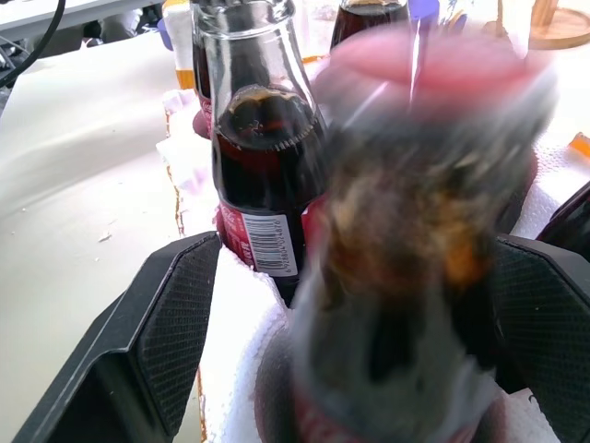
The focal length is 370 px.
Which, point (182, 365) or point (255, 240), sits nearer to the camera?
point (182, 365)

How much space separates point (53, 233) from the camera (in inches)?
12.04

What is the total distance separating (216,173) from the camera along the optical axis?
13.0 cm

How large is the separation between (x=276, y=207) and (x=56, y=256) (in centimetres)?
24.9

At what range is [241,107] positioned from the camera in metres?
0.12

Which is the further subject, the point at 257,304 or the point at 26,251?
the point at 26,251

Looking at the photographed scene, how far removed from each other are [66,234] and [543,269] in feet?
1.09

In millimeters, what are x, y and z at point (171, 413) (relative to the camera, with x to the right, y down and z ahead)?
(-22, 36, 67)

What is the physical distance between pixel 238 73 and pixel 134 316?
82mm

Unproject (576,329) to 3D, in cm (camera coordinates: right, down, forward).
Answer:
(5.2, 2.0, 6.6)

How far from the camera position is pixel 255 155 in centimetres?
11.8

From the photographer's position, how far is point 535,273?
0.08 metres

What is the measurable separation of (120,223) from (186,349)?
26.4cm

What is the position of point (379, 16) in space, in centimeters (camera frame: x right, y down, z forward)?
(4.6, -10.9, 19.2)

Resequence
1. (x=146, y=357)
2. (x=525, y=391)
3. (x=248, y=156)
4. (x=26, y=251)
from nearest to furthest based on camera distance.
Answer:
(x=146, y=357)
(x=525, y=391)
(x=248, y=156)
(x=26, y=251)

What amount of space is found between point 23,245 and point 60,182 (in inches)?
3.27

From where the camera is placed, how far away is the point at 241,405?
0.335 ft

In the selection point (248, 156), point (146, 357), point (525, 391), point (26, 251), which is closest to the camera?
point (146, 357)

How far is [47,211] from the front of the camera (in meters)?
0.33

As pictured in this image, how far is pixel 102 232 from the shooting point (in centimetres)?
30.1

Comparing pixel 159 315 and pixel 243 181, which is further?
pixel 243 181

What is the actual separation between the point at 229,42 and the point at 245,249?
0.07 m

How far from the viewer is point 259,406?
0.10 m
